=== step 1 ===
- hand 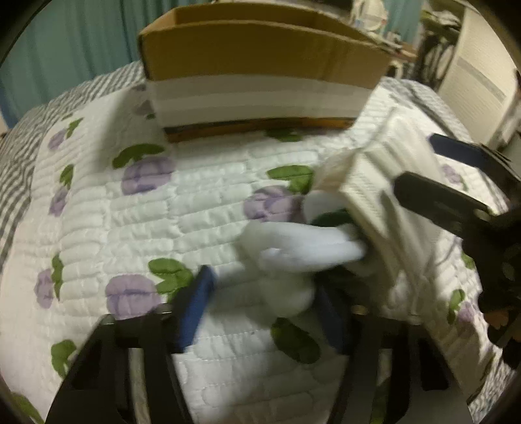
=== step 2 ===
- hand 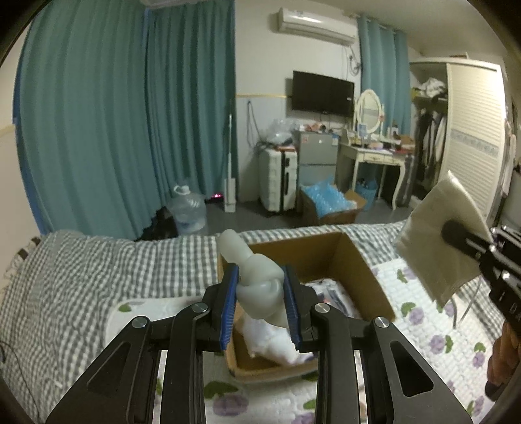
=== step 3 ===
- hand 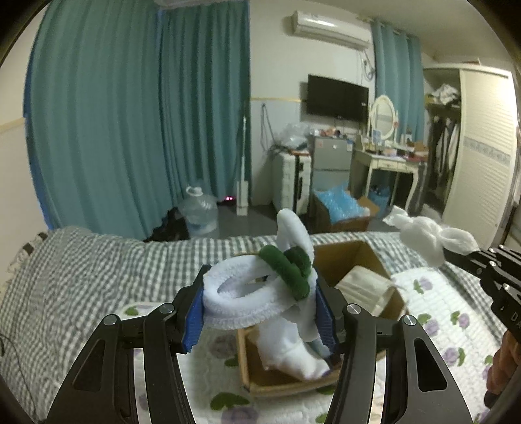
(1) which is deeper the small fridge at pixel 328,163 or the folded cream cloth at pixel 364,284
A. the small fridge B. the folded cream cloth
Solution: A.
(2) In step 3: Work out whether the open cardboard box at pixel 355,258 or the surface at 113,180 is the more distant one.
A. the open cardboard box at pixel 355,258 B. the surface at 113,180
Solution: B.
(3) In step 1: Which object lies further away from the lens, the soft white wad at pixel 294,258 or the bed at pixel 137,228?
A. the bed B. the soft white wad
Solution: A.
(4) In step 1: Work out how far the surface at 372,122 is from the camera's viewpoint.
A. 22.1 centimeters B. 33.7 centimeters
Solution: A.
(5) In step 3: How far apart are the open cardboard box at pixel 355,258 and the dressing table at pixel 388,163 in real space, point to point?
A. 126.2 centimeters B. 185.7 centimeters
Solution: B.
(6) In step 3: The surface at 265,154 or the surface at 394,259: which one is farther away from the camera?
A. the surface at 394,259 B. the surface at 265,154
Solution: B.
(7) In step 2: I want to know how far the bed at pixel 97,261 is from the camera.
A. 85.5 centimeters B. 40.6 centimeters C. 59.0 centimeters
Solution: B.
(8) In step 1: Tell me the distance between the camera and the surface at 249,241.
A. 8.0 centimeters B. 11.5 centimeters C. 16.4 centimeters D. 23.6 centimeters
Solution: B.
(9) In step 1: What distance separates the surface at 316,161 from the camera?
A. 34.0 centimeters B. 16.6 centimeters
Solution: B.
